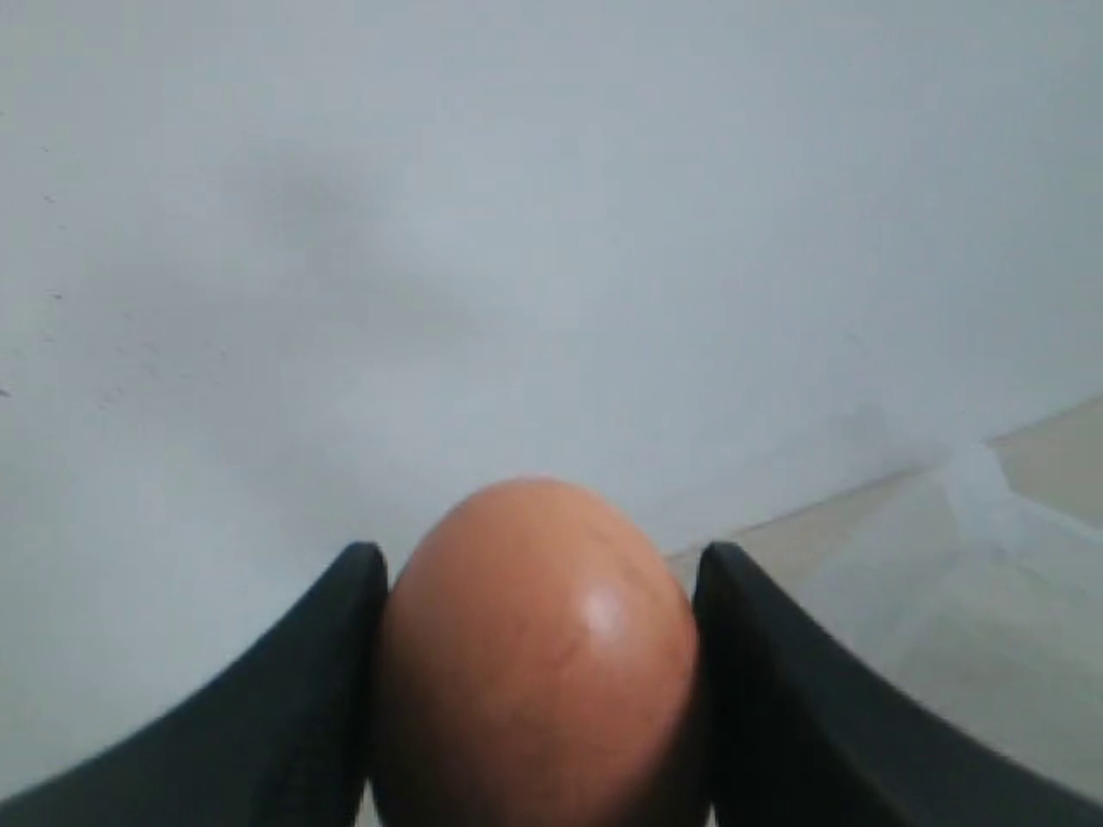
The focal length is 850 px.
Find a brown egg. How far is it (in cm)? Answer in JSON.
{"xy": [538, 693], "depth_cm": 8.9}
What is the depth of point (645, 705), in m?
0.09
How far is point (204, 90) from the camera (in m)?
0.42
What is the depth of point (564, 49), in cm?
40.8
